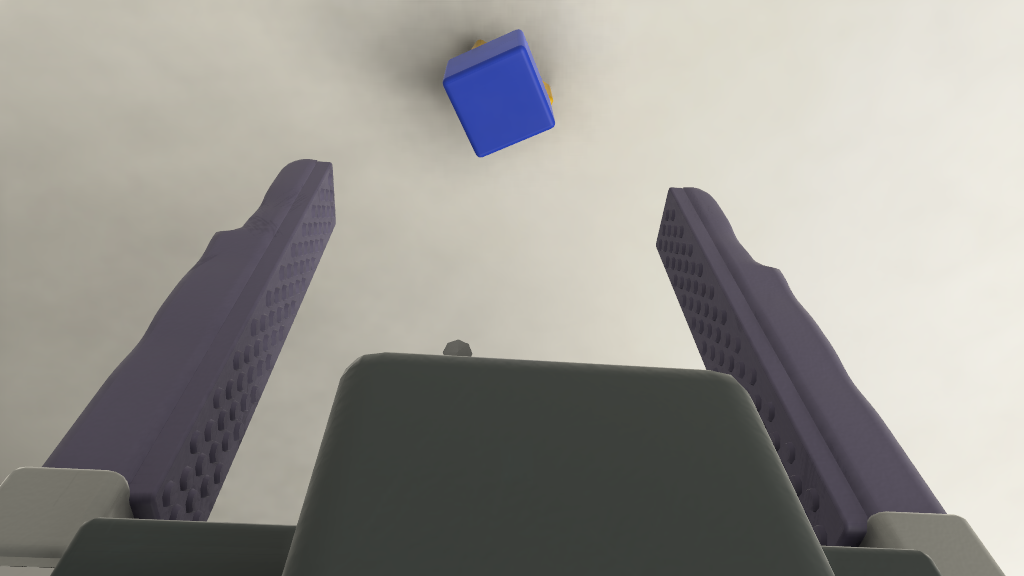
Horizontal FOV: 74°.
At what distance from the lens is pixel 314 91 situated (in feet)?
0.894

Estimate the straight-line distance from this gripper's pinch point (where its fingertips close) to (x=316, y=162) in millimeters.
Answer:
45

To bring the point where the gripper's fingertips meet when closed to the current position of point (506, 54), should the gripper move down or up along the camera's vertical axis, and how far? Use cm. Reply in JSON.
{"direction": "up", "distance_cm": 5.5}

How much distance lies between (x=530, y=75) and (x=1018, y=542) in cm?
45.5

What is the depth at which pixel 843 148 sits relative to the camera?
11.42 inches

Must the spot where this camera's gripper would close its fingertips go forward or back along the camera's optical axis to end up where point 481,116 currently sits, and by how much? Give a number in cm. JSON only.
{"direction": "forward", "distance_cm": 6.1}

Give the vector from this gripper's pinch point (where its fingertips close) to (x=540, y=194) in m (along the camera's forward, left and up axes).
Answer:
(0.131, -0.015, 0.021)

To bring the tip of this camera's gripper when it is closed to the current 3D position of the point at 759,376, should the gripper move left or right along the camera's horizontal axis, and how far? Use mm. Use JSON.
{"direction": "right", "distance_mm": 43}

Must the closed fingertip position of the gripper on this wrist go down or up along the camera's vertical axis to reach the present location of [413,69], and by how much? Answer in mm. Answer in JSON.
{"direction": "up", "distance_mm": 66}

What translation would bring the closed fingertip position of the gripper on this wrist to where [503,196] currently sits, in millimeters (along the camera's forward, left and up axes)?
(132, 1, 20)

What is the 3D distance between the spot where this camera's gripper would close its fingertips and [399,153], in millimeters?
133

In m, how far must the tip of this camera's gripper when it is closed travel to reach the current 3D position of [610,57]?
0.130

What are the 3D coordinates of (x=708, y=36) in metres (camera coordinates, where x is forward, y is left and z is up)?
(0.264, -0.077, 0.098)

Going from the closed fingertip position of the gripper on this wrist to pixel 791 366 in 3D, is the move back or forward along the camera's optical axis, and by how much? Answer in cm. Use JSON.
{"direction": "back", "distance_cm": 6.1}

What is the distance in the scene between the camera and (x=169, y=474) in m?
0.080

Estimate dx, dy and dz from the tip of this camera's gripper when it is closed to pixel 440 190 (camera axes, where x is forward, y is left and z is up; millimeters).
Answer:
(129, 29, 22)

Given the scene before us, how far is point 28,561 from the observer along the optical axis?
0.066 meters

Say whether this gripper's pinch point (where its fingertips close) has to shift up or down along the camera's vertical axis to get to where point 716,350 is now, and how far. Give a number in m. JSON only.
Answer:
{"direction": "down", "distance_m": 0.032}

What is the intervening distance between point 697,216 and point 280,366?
0.261m
